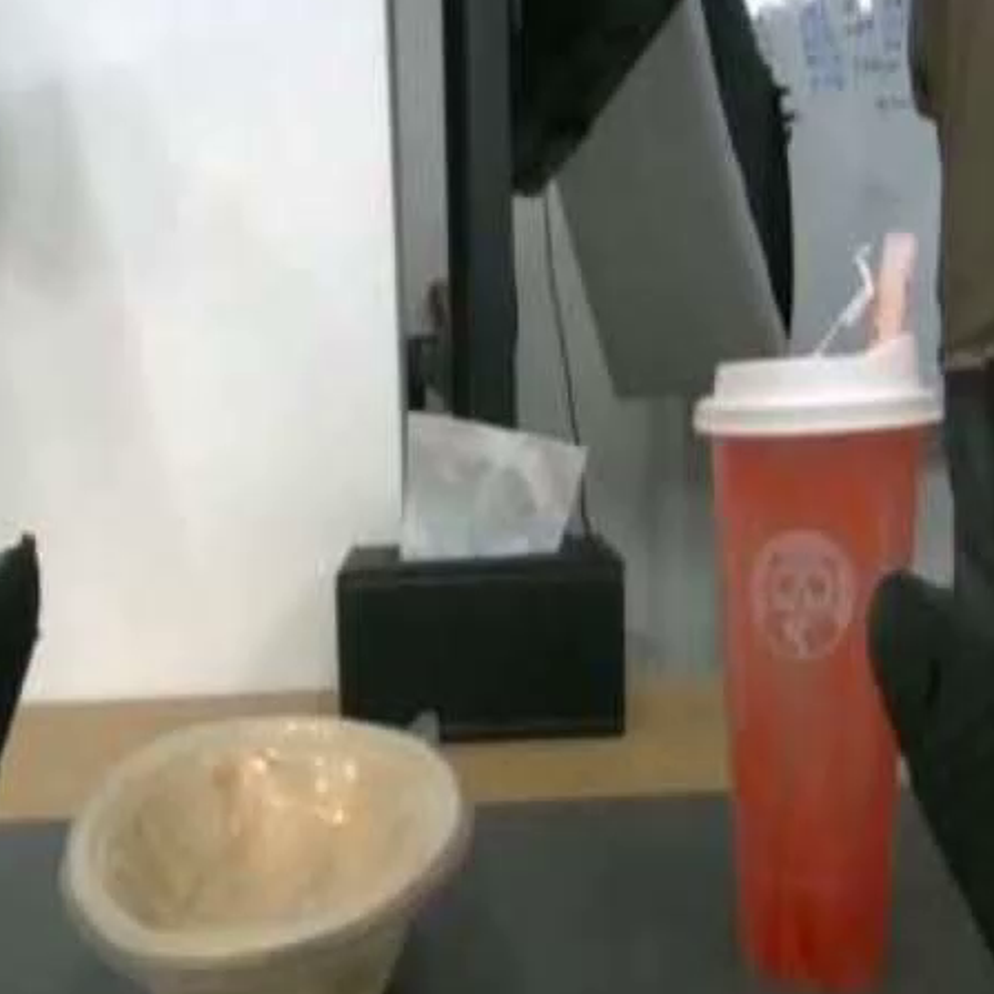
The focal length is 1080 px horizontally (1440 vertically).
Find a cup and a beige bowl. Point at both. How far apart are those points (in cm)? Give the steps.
Cup: at (815, 435), depth ≈ 38.7 cm
Beige bowl: at (254, 864), depth ≈ 48.4 cm
Offset across the image ≈ 25.1 cm
Depth offset = 48.4 - 38.7 = 9.7 cm
Distance = √(offset across the image² + depth offset²) = √(25.1² + 9.7²) = 26.9 cm
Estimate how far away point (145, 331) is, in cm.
89.2
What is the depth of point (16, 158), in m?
0.886
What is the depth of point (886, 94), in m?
2.791
